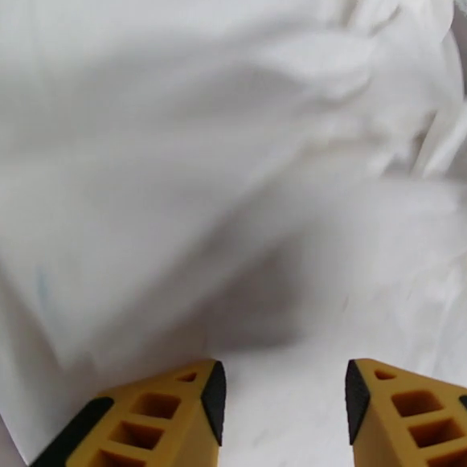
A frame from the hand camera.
fingertip-to-white cloth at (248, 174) distance = 7.2 centimetres
